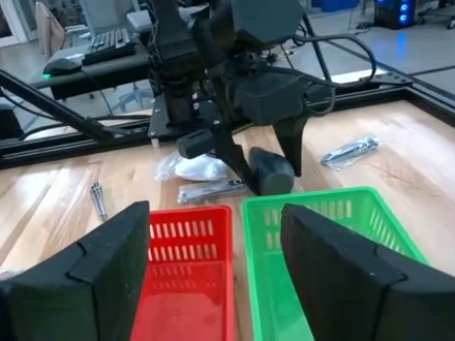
Looking at this photo, which direction (right or left) should the gripper shift to avoid the green basket seen at (354, 207)?
A) left
B) right
Answer: A) left
Picture-wise, does getting the green basket seen at (354, 207) to the red basket seen at (186, 300) require moving it down or up?
A) down
B) up
Answer: A) down
To bring the green basket seen at (354, 207) to the red basket seen at (186, 300), is the motion to the right or to the left in the image?
A) right
B) left
Answer: B) left
